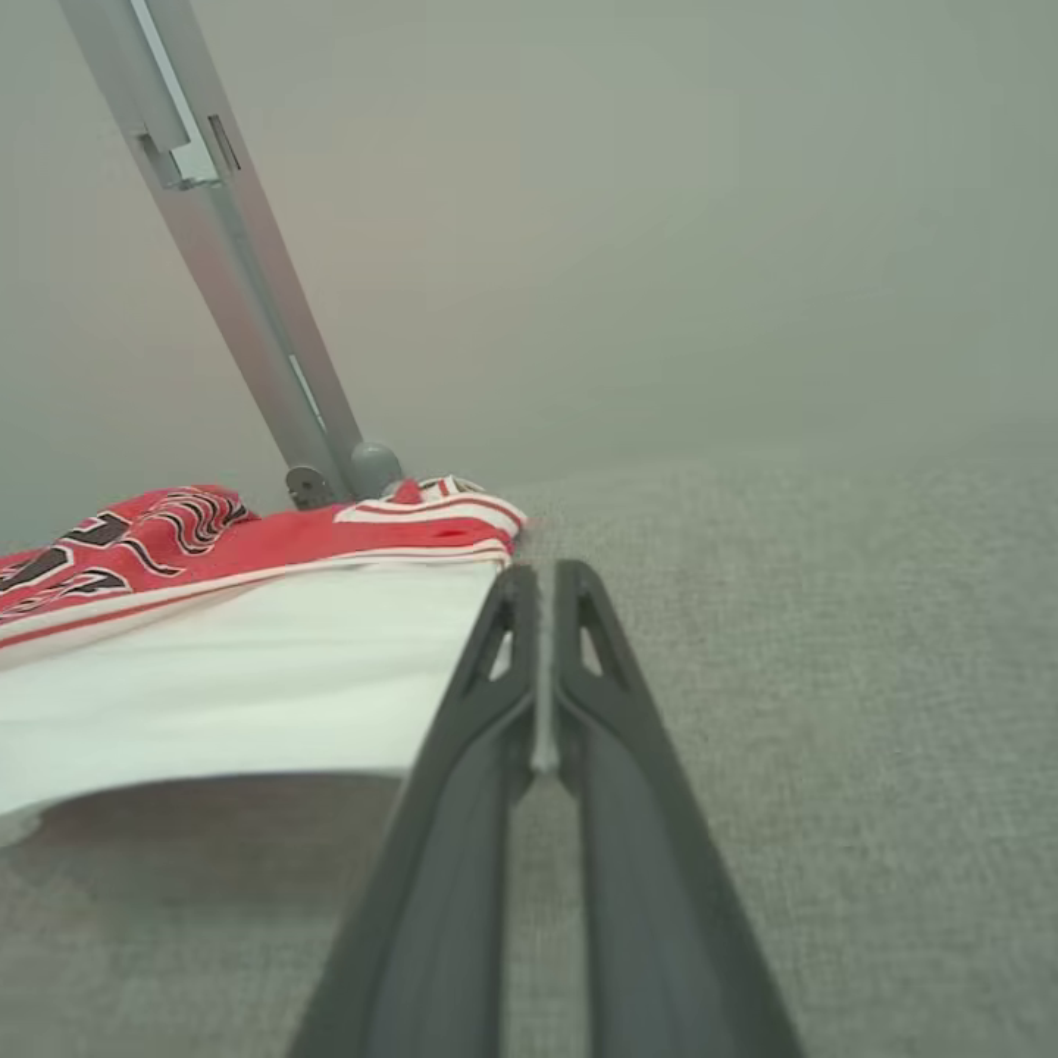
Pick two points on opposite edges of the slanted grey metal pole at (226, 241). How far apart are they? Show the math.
Real size ≈ 7.8 cm
Opposite edges: (183, 262), (274, 220)
Size in the image = √((274 − 183)² + (262 − 220)²) = 100 px
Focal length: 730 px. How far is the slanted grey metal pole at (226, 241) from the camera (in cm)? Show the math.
Distance from the camera = focal length × real size / size in the image = 730 × 7.8 / 100 = 56.9 cm
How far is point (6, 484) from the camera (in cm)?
68.0
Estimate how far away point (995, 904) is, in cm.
13.6
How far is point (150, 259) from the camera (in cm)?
54.4
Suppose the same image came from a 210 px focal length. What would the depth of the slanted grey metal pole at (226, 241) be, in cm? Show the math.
Distance from the camera = focal length × real size / size in the image = 210 × 7.8 / 100 = 16.4 cm
